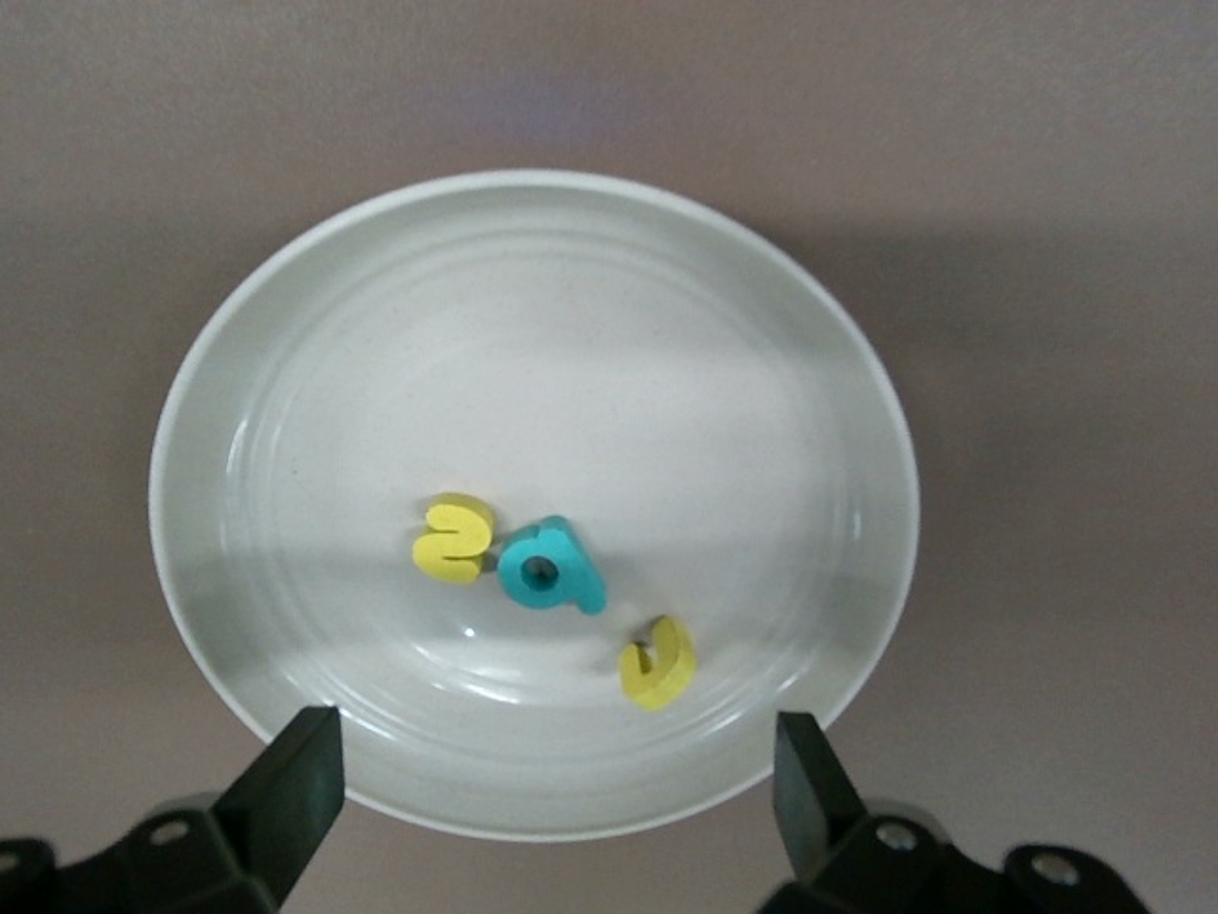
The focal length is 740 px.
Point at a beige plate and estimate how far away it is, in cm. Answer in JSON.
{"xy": [571, 229], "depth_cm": 17.3}
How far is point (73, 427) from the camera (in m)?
0.20
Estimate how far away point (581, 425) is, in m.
0.20
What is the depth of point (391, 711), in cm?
23.2
